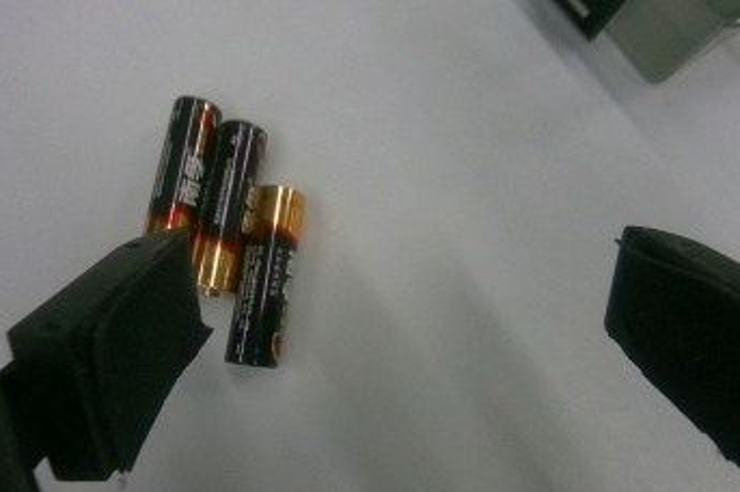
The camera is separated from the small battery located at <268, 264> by 12.9 centimetres.
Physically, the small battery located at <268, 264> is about 5.0 centimetres in length.
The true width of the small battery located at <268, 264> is 1.3 centimetres.
